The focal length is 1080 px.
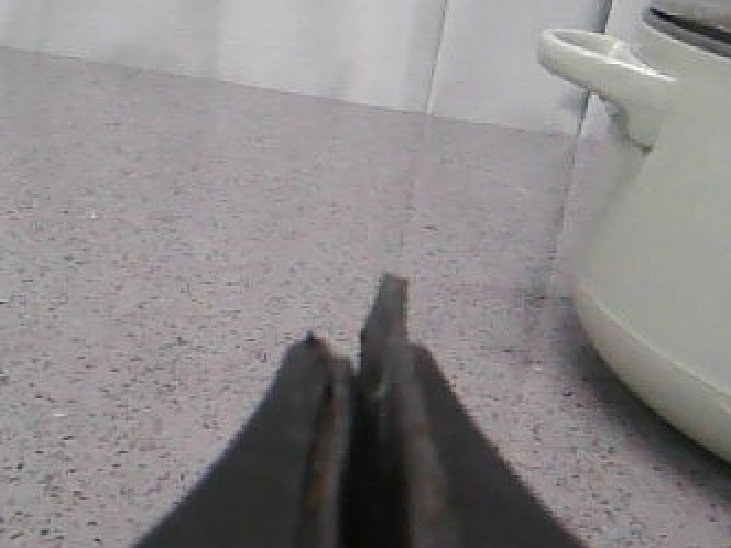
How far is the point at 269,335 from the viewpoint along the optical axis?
39.9cm

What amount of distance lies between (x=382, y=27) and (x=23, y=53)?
0.26 meters

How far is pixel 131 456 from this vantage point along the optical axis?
1.024 ft

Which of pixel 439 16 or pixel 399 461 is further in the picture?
pixel 439 16

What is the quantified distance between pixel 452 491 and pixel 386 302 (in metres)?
0.05

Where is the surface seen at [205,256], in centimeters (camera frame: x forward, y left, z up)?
(46.0, 6.8, 0.8)

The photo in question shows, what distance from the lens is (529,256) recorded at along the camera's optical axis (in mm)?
525

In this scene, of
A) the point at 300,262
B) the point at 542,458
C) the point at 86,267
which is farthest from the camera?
the point at 300,262

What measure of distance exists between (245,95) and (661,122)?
0.46 metres

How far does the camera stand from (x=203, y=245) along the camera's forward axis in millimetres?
473

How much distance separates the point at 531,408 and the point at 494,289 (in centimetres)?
10.7

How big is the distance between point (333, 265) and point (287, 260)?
0.067 feet

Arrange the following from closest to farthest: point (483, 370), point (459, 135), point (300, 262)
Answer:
point (483, 370), point (300, 262), point (459, 135)

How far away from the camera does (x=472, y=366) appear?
400 mm

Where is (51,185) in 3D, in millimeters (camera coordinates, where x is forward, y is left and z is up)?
(516, 150, 42)

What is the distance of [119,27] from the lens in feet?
2.52

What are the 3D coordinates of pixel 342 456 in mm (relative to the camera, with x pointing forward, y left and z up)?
(109, 2, -18)

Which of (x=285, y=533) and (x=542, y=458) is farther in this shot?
(x=542, y=458)

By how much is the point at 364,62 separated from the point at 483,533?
2.371 ft

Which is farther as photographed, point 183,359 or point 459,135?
point 459,135

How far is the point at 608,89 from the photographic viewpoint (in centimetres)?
34.8

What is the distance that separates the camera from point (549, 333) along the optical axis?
0.44 meters

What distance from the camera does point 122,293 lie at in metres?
0.41
